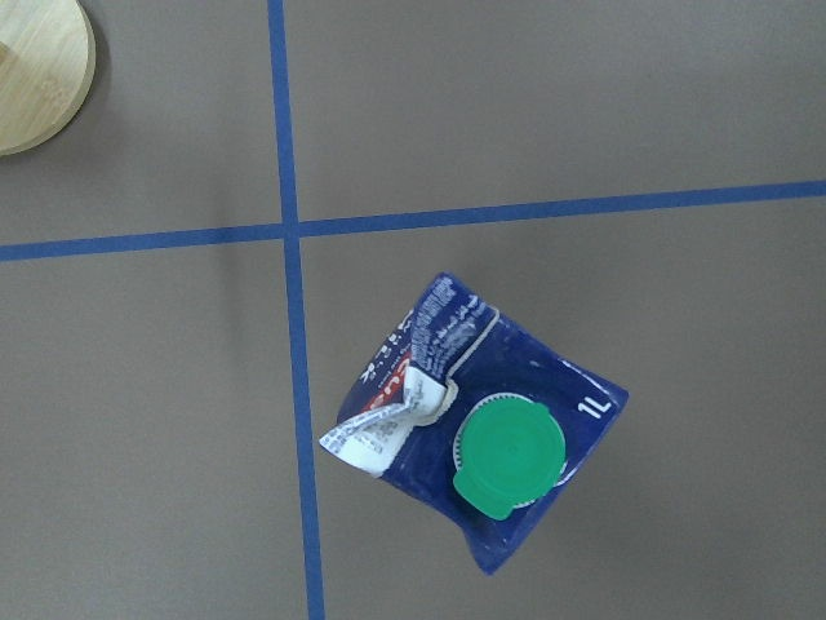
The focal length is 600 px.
the green cap @ (x=511, y=439), width
Use centimetres. Leave out the unit.
=> 3.5
Give me the range from the camera to the green cap @ (x=511, y=439). Use centimetres. Leave out the unit.
=> 17.6
